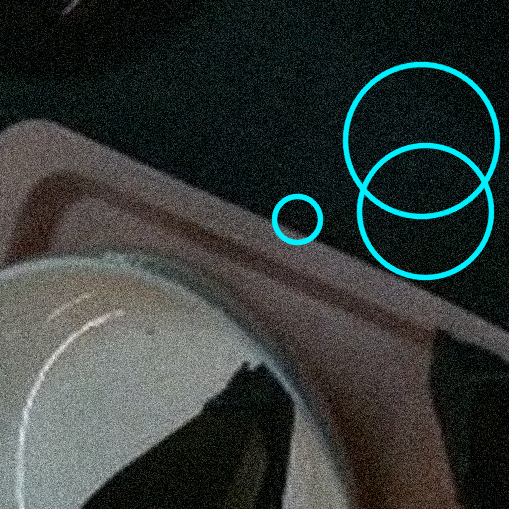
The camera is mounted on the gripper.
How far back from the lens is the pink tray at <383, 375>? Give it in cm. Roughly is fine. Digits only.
17
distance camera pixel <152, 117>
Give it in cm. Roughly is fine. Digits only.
18
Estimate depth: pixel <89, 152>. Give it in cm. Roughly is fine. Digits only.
18
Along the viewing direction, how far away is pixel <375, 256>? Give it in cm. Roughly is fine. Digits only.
17
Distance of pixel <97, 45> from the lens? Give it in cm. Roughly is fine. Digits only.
18
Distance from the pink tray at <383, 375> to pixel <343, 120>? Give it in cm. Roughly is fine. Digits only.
5
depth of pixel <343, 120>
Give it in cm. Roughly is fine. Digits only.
17
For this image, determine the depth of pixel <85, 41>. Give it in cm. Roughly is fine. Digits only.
18
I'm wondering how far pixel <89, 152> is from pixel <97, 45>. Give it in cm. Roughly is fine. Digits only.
2
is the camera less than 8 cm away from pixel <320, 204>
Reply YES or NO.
NO.
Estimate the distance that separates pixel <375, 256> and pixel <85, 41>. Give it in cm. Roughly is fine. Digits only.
9
